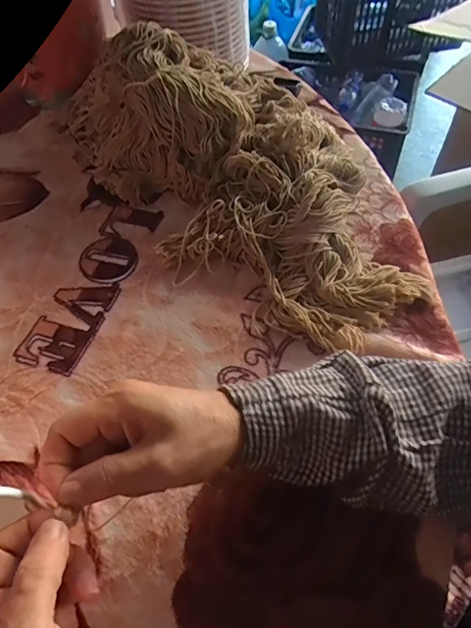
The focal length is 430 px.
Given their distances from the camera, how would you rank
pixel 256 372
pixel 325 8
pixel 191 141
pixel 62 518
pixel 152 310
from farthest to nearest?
1. pixel 325 8
2. pixel 191 141
3. pixel 152 310
4. pixel 256 372
5. pixel 62 518

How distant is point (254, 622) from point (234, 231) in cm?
31.0

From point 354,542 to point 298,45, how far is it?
1.697 metres

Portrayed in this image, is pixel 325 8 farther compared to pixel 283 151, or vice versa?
pixel 325 8

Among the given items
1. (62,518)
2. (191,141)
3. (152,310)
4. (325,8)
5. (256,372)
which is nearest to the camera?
(62,518)

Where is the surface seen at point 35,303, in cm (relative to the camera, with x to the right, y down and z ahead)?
(-19.2, -1.0, 41.5)

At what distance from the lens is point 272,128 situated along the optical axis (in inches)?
17.94

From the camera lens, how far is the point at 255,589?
27.8cm

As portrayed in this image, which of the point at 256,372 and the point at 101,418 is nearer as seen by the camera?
the point at 101,418

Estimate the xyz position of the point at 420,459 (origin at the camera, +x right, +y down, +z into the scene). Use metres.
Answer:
(0.109, 0.086, 0.255)

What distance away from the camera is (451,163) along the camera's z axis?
1.030 meters

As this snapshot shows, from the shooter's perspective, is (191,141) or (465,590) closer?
(465,590)

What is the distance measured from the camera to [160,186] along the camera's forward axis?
0.485 m

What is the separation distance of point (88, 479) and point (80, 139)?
0.442m

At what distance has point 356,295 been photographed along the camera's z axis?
14.77 inches

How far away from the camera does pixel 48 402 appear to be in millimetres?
358

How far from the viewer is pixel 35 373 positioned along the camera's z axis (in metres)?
0.374

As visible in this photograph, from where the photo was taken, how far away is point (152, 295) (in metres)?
0.410

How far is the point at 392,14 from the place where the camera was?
126.2 cm

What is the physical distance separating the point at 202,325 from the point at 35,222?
0.786ft

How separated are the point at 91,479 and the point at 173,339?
0.171 metres

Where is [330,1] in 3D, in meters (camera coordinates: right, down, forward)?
(0.294, -0.966, 1.337)

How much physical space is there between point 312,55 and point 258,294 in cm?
148.6
